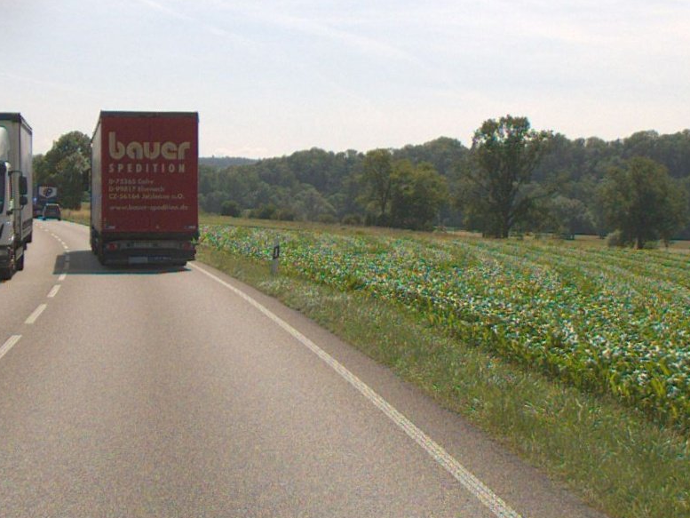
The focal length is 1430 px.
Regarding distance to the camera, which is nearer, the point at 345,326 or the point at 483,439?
the point at 483,439

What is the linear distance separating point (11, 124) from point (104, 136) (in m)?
3.47

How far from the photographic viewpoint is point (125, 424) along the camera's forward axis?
10330 mm

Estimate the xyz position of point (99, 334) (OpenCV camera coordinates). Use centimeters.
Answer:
(-307, 91, 1776)

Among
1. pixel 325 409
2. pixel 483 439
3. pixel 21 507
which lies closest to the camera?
pixel 21 507

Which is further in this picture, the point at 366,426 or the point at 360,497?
the point at 366,426

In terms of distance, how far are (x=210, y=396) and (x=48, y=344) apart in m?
4.97

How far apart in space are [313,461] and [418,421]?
1.94 m

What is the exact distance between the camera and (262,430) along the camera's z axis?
10137 mm

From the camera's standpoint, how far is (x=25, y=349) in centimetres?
1577

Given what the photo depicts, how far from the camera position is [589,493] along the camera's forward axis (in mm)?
8200

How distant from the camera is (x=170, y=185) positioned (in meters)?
36.2

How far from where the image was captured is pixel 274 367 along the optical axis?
1427cm

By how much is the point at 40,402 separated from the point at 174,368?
2734 mm

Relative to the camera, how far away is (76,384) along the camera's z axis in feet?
41.2

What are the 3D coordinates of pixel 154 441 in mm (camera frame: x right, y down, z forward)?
(-1294, 1174, 9671)

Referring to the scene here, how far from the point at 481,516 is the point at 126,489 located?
1970 millimetres

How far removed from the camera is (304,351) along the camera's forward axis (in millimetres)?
16014

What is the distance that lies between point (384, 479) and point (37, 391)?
4.62 metres

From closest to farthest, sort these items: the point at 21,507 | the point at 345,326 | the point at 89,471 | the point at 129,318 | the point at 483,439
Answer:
the point at 21,507 < the point at 89,471 < the point at 483,439 < the point at 345,326 < the point at 129,318

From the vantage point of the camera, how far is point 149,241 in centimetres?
3940

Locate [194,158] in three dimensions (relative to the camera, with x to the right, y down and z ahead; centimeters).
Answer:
(-382, -243, 3626)

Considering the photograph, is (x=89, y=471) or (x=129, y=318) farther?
(x=129, y=318)
